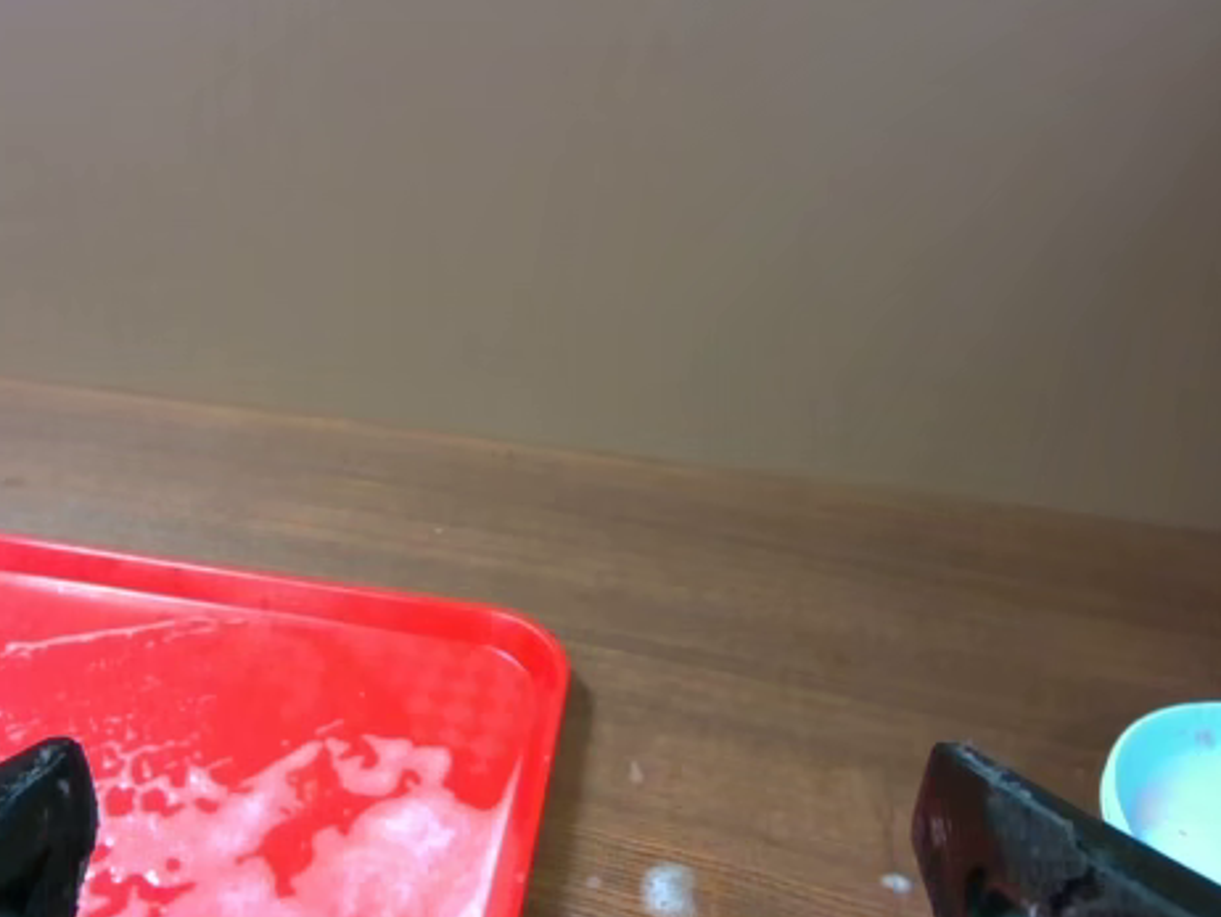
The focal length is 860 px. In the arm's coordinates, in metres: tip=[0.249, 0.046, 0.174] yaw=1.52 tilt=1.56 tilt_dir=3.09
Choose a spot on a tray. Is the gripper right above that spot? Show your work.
Tray: pixel (310, 720)
Going straight down, the gripper lands: below the picture
Gap right in the picture ≈ -0.077 m
Gap up in the picture ≈ 0.215 m
Picture right, in the arm's axes = (cos(yaw), sin(yaw)) = (cos(1.52), sin(1.52)) = (0.051, 0.999)
Picture up, in the arm's axes = (-sin(yaw), cos(yaw)) = (-0.999, 0.051)
Move = gap right × picture right + gap up × picture up = -0.077 × (0.051, 0.999) + 0.215 × (-0.999, 0.051) = (-0.219, -0.066) m
Goal = tip + move = (0.249, 0.046) + (-0.219, -0.066) = (0.030, -0.020) m
Length of the move = √((-0.219)² + (-0.066)²) = 0.229 m
Lined up (within 0.02 m)? 0.229 ≥ 0.02, so no
